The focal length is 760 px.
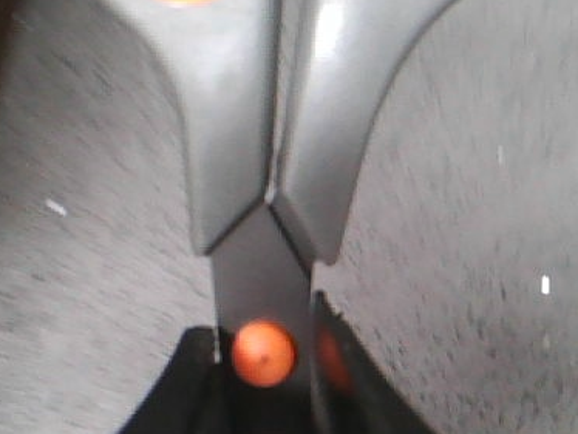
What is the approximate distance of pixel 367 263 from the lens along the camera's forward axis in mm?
353

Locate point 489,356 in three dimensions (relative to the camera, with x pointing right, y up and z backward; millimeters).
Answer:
(89, -62, -348)

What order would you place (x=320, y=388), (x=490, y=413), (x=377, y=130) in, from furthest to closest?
(x=377, y=130)
(x=490, y=413)
(x=320, y=388)

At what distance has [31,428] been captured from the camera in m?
0.32

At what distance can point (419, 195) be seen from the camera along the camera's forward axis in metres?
0.36

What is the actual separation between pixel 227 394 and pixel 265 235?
0.90 inches

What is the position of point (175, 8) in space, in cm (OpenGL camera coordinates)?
(-1.5, 2.8, -9.9)

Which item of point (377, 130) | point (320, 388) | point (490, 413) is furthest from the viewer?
point (377, 130)

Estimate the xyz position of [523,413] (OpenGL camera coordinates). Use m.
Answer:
(0.102, -0.085, -0.344)

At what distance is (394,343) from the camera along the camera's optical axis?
1.134ft

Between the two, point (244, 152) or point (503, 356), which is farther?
point (503, 356)

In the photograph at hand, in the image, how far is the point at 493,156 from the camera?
372 millimetres

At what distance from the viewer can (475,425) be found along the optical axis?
13.40 inches

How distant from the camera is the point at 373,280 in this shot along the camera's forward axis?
35.1cm

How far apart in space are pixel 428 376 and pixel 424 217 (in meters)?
0.07

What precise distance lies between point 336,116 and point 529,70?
0.31 m

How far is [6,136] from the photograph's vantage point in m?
0.35

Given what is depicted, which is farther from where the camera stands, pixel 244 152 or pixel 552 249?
pixel 552 249

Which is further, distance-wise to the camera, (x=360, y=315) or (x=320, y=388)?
(x=360, y=315)

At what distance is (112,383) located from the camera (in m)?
0.33

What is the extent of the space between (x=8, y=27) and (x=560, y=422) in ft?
0.98
